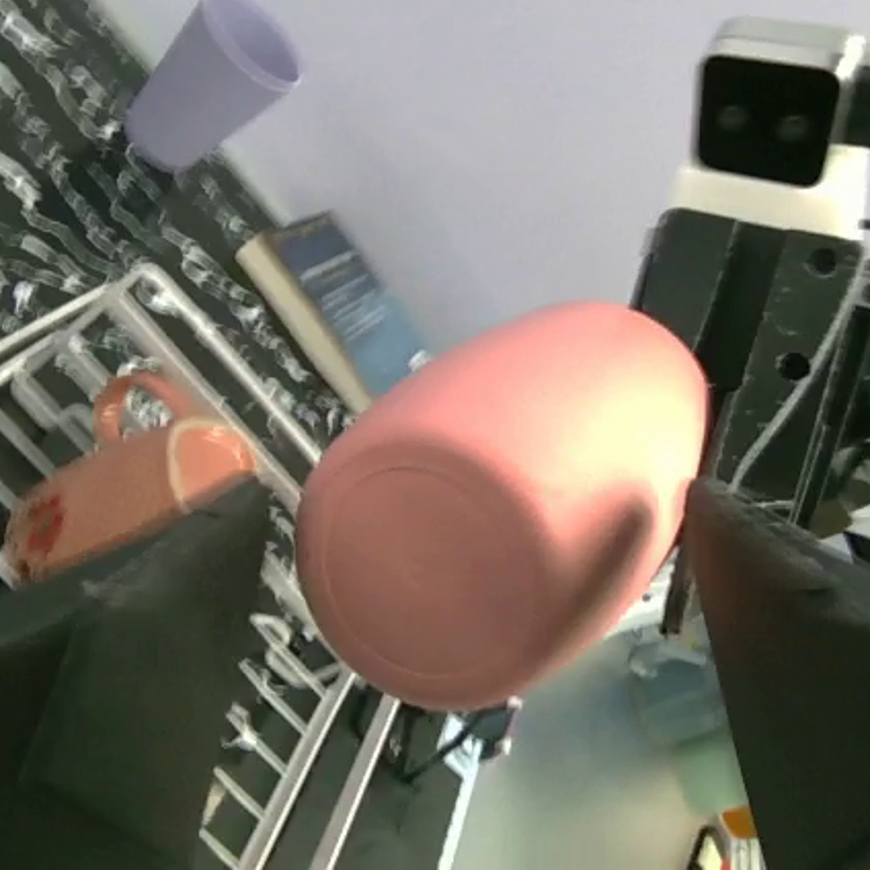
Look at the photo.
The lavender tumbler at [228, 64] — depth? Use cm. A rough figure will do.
56
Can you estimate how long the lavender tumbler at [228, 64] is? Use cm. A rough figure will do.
15
